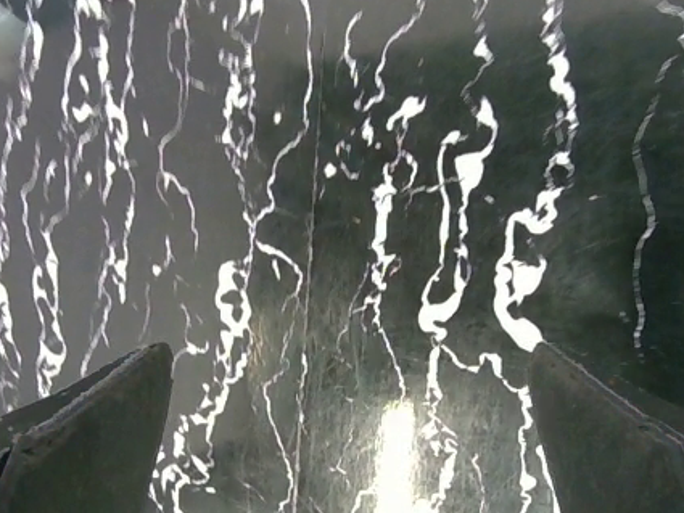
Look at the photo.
Question: Determine whether the point at (308, 367) is located at a distance greater than 0.7 metres from the camera. True or false?
Answer: False

Question: Determine whether the point at (520, 512) is located at a distance greater than 0.1 metres from the camera. True or false?
Answer: True

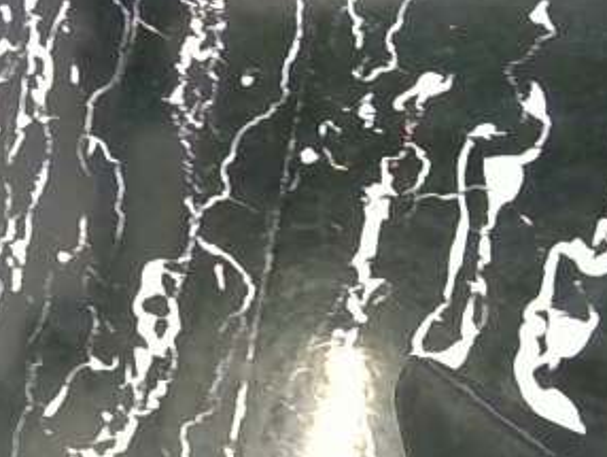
Question: Determine whether the point at (230, 156) is located at a distance greater than 0.93 metres from the camera. True or false?
Answer: False

Question: Determine whether the point at (223, 234) is located at a distance greater than 0.5 metres from the camera. True or false?
Answer: False

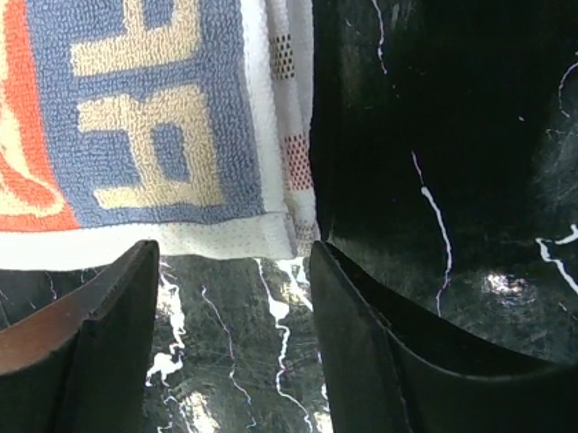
Question: Determine whether the point at (189, 392) is located at a distance greater than 0.091 metres from the camera. True or false?
Answer: True

Question: Determine whether the point at (271, 364) is located at a distance greater than 0.1 metres from the camera. True or false?
Answer: True

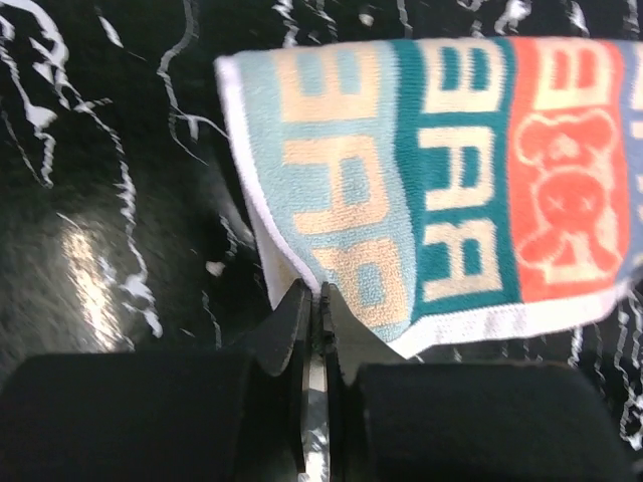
Question: Determine whether the point at (330, 118) is located at a distance greater than 0.32 metres from the camera. True or false?
Answer: False

Question: Determine whether the point at (67, 188) is located at a distance greater than 0.3 metres from the camera. True or false?
Answer: False

